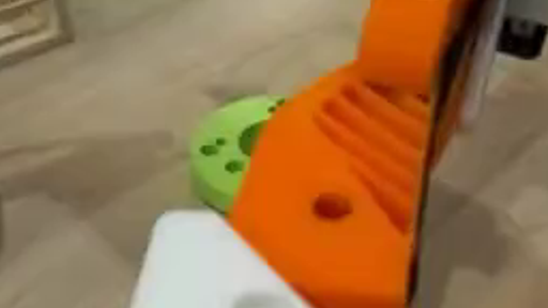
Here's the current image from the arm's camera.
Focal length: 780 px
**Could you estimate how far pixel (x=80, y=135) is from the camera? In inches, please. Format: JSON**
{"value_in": 17.9}

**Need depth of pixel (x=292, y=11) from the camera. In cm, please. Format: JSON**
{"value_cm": 56.8}

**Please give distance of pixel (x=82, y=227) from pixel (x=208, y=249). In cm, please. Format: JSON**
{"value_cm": 29.2}

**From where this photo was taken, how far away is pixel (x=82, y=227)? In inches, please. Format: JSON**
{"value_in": 15.7}

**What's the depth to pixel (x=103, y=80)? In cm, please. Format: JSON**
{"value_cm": 49.8}

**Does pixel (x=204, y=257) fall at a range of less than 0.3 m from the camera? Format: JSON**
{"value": true}

